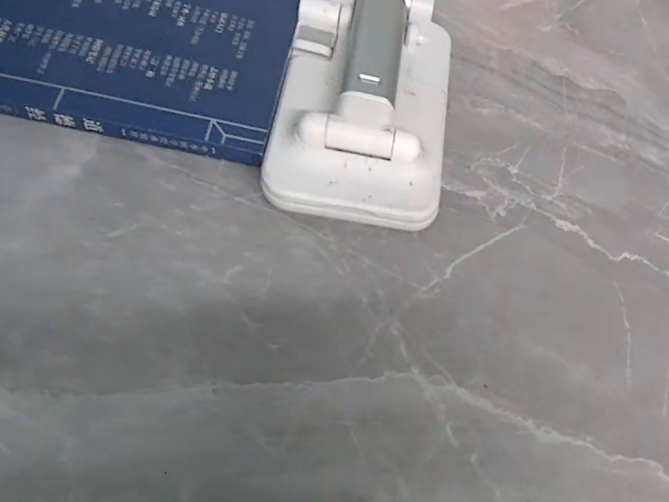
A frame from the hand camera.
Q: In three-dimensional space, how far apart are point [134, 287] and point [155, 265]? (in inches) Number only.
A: 0.4
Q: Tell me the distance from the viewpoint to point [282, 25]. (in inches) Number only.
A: 12.1
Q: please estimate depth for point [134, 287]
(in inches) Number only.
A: 10.0
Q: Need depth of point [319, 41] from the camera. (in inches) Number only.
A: 11.8
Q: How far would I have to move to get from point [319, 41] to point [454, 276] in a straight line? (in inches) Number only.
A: 4.4
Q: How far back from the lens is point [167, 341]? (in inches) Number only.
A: 9.6
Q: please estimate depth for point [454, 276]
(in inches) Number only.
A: 10.3
